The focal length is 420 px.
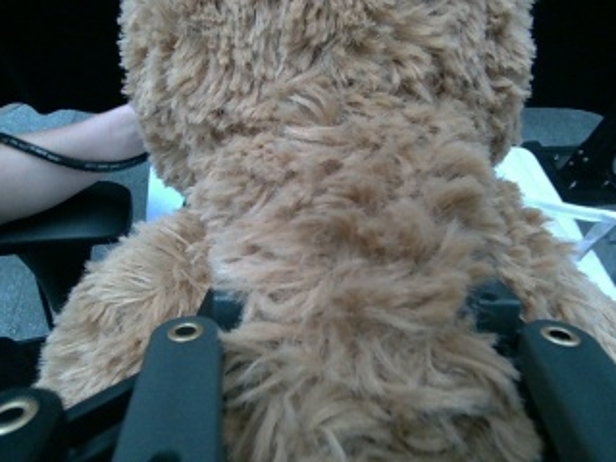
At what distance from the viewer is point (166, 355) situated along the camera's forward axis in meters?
0.07

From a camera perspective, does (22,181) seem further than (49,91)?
No

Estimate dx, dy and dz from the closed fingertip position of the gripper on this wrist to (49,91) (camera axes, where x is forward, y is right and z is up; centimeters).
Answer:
(113.3, -78.8, 42.7)

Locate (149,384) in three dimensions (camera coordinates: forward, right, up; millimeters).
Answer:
(60, -23, -22)

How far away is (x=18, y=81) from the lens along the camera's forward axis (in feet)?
3.97

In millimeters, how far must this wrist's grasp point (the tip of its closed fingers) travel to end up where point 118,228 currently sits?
442

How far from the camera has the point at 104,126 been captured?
0.42 meters

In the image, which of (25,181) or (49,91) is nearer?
(25,181)

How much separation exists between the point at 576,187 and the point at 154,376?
6.055ft

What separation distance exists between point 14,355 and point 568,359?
0.59 m

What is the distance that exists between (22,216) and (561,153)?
182.1 centimetres

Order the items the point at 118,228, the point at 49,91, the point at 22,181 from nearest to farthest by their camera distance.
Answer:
the point at 22,181 → the point at 118,228 → the point at 49,91

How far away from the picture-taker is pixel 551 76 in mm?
1383

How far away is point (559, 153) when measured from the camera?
166.8 cm

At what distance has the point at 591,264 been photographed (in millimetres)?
559

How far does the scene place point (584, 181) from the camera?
1583mm

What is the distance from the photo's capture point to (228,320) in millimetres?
80

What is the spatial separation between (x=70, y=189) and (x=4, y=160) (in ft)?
0.21

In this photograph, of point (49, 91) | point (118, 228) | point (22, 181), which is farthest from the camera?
point (49, 91)

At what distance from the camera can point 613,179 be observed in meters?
1.58

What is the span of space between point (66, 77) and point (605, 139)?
176.7cm

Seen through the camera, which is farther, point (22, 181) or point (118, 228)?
point (118, 228)

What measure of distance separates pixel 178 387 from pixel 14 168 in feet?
1.50

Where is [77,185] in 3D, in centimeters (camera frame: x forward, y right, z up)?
(44.9, -24.9, 4.9)

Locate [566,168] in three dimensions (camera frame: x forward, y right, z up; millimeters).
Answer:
(1596, 989, 239)
